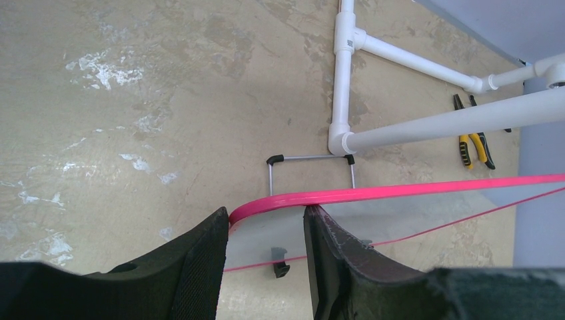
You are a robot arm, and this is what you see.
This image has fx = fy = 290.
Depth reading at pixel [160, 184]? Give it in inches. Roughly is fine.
14
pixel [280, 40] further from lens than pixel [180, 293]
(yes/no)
Yes
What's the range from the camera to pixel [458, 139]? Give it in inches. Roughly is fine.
24
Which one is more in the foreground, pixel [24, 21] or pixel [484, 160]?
pixel [24, 21]
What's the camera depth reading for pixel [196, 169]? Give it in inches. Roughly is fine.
15
